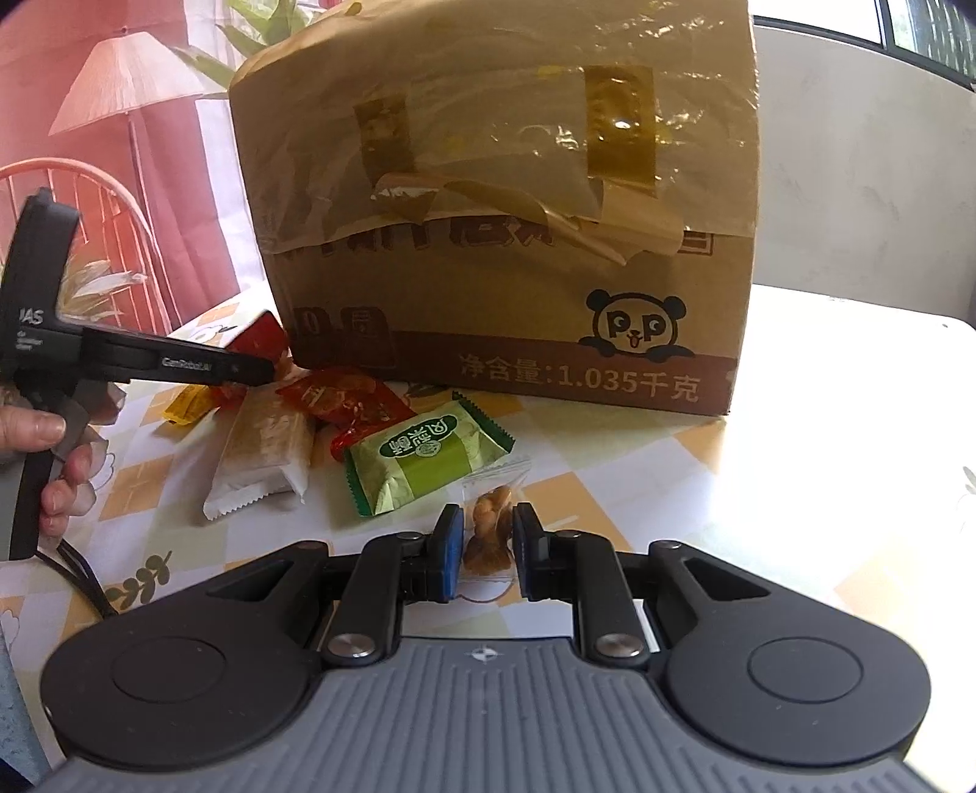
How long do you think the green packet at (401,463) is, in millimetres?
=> ~73 mm
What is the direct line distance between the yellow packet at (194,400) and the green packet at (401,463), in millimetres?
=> ~195 mm
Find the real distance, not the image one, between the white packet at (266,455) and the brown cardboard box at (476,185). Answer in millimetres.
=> ~163 mm
